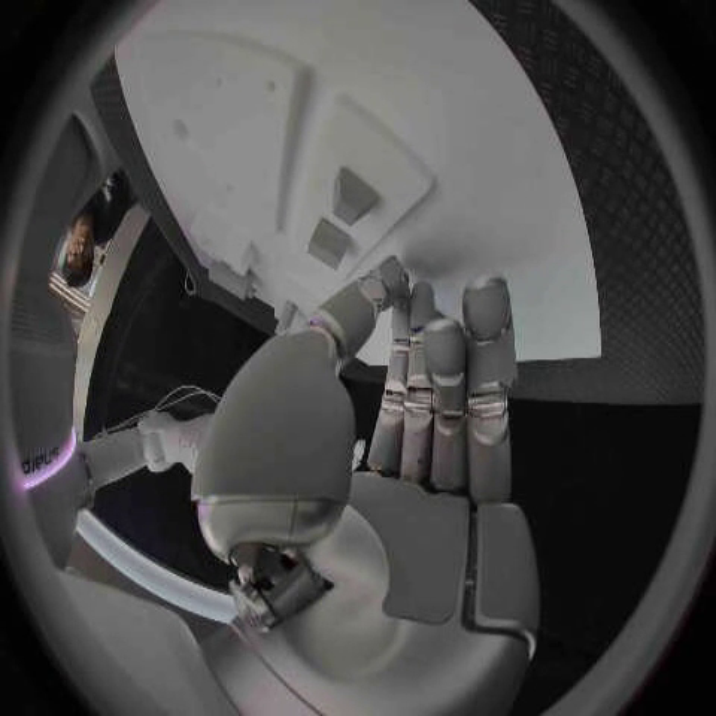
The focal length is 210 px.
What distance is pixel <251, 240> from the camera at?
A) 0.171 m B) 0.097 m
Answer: A
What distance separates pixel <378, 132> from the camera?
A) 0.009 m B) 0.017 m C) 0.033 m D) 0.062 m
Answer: D
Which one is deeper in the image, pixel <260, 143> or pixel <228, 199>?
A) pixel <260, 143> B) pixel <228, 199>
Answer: B
